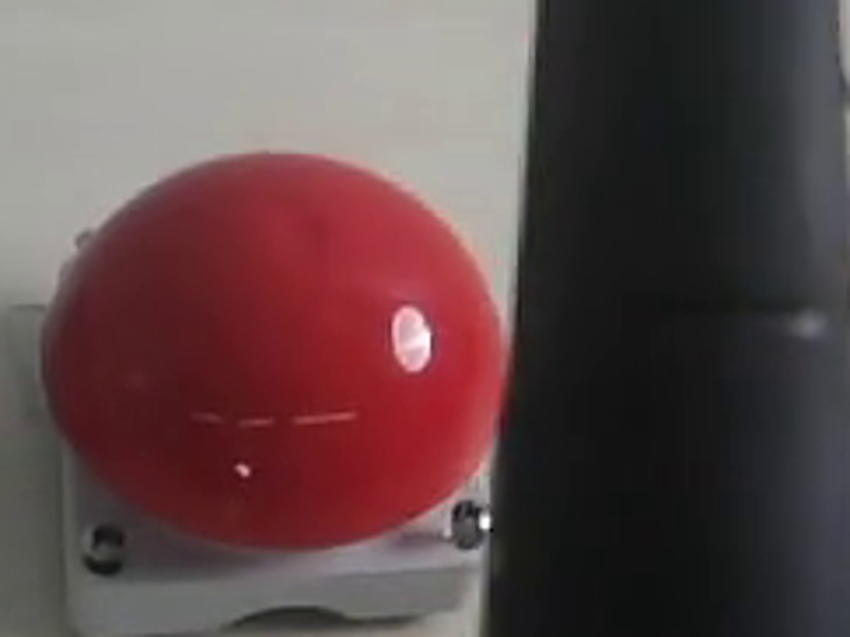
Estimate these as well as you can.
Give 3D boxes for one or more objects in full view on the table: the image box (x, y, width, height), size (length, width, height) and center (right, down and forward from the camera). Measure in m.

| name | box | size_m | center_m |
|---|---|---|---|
| red dome push button | [38, 154, 466, 483] | [0.084, 0.070, 0.075] | [-0.030, 0.018, 0.354] |

